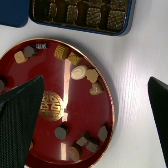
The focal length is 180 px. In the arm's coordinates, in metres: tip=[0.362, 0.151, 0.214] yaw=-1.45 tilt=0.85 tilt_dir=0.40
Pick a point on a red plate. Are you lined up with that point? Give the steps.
Red plate: pixel (82, 104)
Where the gripper would land, going straight down: (128, 61)
Error right in the picture ≈ -0.094 m
Error up in the picture ≈ -0.092 m
Picture right, in the arm's axes = (cos(yaw), sin(yaw)) = (cos(-1.45), sin(-1.45)) = (0.121, -0.993)
Picture up, in the arm's axes = (-sin(yaw), cos(yaw)) = (0.993, 0.121)
Move = error right × picture right + error up × picture up = -0.094 × (0.121, -0.993) + (-0.092) × (0.993, 0.121) = (-0.103, 0.082) m
Target = tip + move = (0.362, 0.151) + (-0.103, 0.082) = (0.259, 0.233) m
Length of the move = √((-0.103)² + 0.082²) = 0.132 m
Lined up (within 0.02 m)? 0.132 ≥ 0.02, so no
